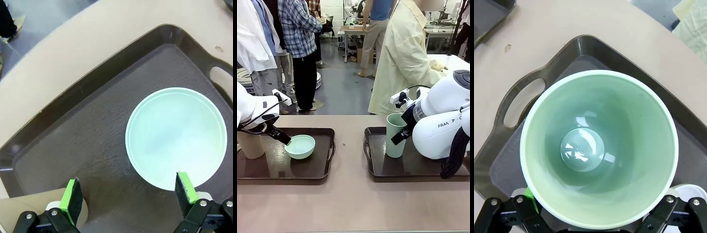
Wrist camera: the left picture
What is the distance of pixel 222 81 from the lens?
236 mm

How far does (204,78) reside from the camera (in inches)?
9.47

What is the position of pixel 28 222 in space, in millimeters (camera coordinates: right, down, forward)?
(-51, 60, 78)

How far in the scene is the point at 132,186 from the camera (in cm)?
23.0

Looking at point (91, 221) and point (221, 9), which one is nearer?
point (91, 221)

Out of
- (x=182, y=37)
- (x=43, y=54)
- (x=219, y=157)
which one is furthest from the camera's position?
(x=43, y=54)

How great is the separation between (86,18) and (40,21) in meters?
1.67

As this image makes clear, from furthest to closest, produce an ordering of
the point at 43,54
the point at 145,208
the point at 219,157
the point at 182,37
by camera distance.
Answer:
1. the point at 43,54
2. the point at 182,37
3. the point at 145,208
4. the point at 219,157

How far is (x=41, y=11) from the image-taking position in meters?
1.60

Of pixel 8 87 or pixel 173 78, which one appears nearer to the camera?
pixel 173 78

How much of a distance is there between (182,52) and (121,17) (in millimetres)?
132

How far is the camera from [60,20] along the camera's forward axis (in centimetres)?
150.0

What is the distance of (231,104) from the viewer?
0.22m

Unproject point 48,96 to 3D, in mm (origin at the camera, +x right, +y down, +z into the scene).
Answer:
(-117, -34, 287)

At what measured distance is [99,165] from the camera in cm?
24.4

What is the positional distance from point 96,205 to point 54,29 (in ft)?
5.52

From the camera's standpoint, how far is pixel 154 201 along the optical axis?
0.720ft

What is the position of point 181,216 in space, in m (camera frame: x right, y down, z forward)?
(0.090, 0.140, 0.208)

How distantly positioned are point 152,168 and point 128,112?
0.09 metres

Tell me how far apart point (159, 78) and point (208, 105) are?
0.10 meters

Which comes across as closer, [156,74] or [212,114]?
[212,114]

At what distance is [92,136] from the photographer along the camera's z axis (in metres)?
0.26

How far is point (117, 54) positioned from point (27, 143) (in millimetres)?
206
